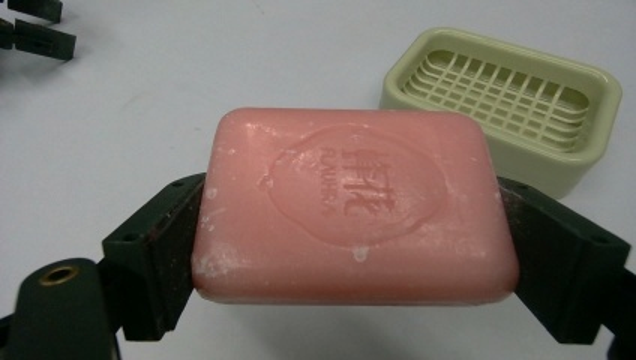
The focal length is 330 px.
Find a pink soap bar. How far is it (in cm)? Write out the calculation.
Location: (354, 215)
Edge pixels: (201, 206), (501, 206)
Span in pixels = 501 - 201 = 300 px
Physical span: about 7.2 cm
Distance = focal length * physical span / span in pixels = 330 * 7.2 / 300 = 7.9 cm
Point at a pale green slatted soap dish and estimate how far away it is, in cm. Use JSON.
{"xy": [542, 101], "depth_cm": 20.4}
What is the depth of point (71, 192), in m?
0.214
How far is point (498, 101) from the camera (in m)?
0.207
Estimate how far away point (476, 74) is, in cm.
22.3
